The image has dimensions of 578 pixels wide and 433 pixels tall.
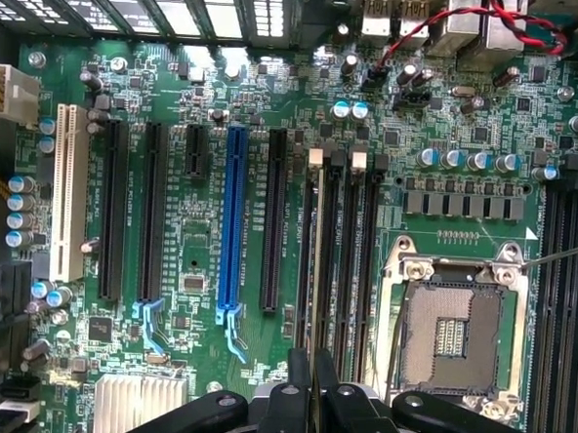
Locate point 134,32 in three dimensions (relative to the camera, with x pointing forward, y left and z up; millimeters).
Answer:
(188, 77, 92)

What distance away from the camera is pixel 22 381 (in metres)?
0.195

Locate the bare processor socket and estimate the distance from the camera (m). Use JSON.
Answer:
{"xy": [454, 330], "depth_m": 0.201}

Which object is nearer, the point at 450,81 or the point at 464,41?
the point at 464,41

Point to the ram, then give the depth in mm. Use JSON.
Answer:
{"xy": [316, 261], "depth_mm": 197}

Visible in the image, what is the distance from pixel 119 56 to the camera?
0.195 meters

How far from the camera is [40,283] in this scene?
18.9 centimetres

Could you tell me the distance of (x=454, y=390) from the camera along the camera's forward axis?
20.1 cm

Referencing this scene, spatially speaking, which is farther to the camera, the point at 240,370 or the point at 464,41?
the point at 240,370

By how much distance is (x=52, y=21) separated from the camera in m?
0.179

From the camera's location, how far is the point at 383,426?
8.3 cm

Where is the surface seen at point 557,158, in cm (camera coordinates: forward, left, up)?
(20.1, -13.9, 3.0)

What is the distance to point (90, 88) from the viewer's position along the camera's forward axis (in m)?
0.191

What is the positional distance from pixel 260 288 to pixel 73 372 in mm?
108

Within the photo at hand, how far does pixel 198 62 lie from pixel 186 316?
0.432ft

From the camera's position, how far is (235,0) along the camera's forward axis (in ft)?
0.502

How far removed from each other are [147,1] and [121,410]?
194 mm
